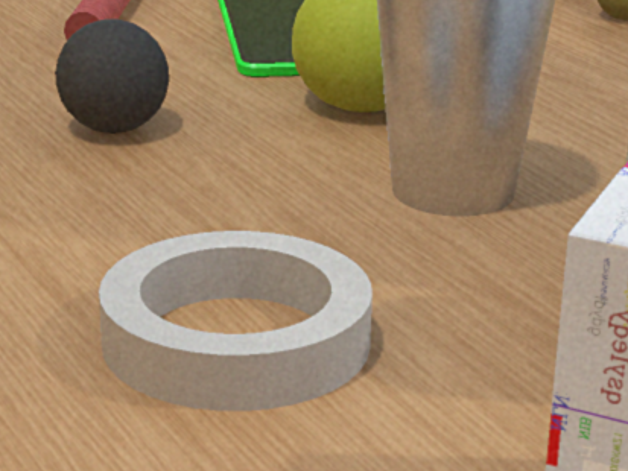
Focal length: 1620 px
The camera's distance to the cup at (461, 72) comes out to 72.5 centimetres.
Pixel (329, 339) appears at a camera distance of 60.5 centimetres.
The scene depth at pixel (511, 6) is 71.2 centimetres.
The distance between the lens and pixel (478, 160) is 75.0 centimetres.
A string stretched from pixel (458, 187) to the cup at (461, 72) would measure 5.9 centimetres.
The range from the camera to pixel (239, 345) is 59.7 centimetres.
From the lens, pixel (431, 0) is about 71.2 centimetres away.
